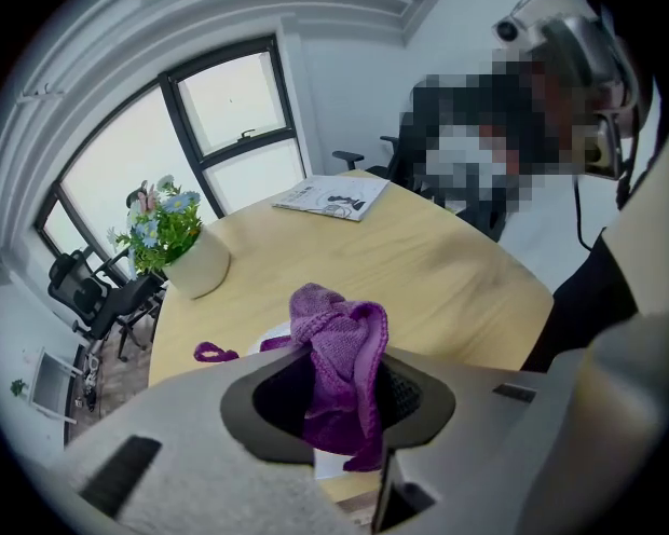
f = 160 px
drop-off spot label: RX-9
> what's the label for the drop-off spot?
RX-9
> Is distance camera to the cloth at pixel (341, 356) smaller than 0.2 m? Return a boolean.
True
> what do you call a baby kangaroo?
a joey
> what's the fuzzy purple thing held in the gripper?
a cloth
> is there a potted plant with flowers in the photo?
yes, there is
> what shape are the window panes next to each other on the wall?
roughly rectangular
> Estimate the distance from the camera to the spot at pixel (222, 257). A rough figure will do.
Roughly 0.25 m.
